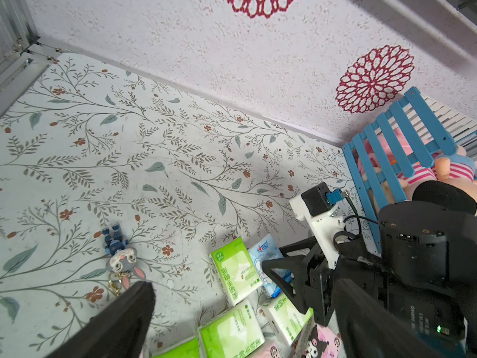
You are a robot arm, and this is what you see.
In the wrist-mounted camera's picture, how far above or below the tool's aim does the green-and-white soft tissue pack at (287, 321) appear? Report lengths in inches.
8.9 inches down in the tool frame.
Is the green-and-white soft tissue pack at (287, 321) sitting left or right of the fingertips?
That's right.
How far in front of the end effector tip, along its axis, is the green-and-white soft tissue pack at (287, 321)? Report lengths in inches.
That'd be 4.5 inches.
